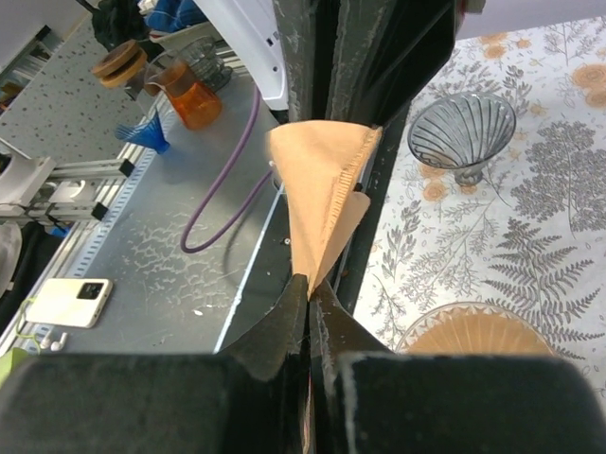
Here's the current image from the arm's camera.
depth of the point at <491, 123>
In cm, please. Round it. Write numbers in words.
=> Forty-four centimetres.
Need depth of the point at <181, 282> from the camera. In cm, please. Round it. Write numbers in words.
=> Sixty centimetres.
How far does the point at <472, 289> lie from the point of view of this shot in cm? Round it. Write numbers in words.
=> Forty-two centimetres.
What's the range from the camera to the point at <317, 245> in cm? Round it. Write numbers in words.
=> Thirteen centimetres.
